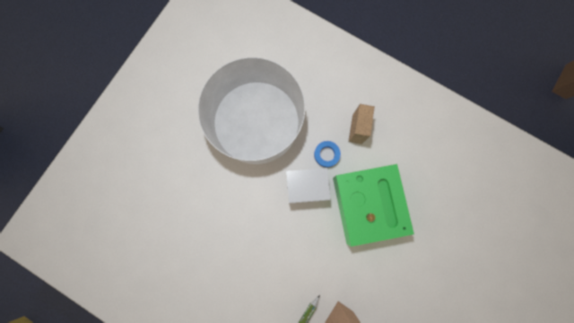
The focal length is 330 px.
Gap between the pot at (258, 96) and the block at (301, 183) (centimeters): 3
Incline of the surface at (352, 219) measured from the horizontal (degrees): 0
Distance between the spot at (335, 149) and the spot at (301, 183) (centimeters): 11
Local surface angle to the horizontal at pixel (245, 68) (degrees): 85
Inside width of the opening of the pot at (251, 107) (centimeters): 20
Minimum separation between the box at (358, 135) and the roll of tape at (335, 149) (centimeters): 3
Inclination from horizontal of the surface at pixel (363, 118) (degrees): 0
